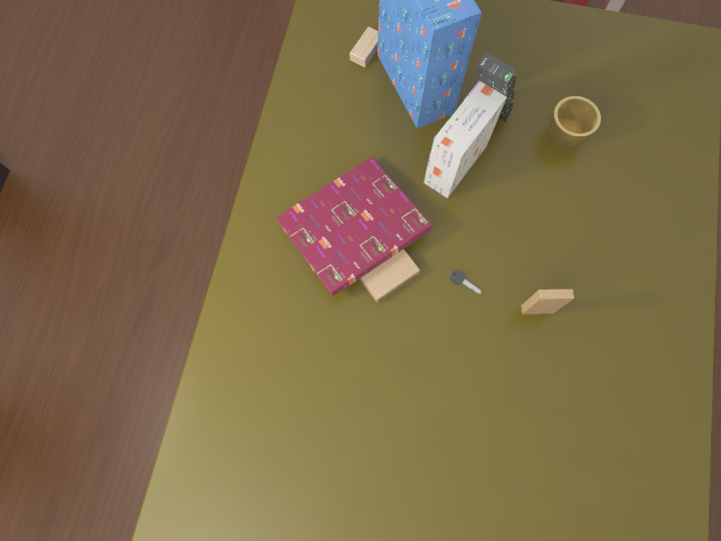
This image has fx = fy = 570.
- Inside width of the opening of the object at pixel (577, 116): 0.06 meters
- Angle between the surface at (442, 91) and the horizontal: 90 deg
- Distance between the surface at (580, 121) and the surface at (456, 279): 0.31 meters
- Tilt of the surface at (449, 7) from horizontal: 0 deg
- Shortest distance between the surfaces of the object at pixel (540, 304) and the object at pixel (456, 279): 0.06 meters
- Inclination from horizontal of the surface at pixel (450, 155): 89 deg
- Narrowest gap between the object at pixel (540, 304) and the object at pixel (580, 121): 0.24 meters
